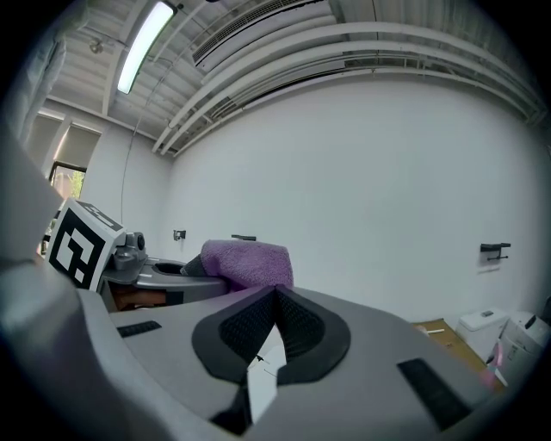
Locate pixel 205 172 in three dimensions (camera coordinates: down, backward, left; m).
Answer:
(-0.599, -1.423, 0.845)

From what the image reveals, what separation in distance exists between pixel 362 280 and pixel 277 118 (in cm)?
140.7

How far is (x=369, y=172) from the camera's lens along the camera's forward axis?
0.64 m

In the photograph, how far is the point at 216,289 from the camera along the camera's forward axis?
0.12 metres

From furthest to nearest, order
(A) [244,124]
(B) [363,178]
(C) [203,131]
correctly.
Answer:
(C) [203,131] > (A) [244,124] > (B) [363,178]

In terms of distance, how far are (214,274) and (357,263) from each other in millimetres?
732

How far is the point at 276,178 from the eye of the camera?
93.1cm

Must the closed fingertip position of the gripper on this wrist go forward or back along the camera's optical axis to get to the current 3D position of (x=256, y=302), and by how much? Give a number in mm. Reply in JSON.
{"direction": "back", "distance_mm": 26}

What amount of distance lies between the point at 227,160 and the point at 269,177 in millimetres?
608

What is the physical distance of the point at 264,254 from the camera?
128 mm

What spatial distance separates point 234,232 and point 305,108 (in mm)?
1231

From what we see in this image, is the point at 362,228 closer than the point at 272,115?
Yes

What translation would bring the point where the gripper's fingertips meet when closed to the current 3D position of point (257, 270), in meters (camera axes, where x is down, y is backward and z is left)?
(-0.008, -0.010, 0.009)

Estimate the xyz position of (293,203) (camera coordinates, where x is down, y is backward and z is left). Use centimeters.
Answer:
(-12.0, -84.6, -12.1)

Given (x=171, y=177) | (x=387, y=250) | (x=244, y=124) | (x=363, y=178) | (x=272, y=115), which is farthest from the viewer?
(x=171, y=177)

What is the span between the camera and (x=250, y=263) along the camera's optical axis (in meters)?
0.12

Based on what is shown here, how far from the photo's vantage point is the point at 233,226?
1.07 meters

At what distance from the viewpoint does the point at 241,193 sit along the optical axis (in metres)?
1.08

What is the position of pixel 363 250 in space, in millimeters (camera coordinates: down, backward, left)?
(153, -617, -480)

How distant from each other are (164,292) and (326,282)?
30.46 inches

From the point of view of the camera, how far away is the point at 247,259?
12.3 cm

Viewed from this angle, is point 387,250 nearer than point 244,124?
Yes

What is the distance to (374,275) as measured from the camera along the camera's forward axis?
570mm

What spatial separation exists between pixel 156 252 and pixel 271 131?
2698 mm

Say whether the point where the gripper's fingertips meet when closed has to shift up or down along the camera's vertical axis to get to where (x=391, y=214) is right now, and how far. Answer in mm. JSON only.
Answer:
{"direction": "up", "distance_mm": 95}

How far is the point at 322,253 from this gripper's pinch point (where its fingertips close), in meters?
0.69

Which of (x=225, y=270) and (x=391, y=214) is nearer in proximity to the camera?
(x=225, y=270)
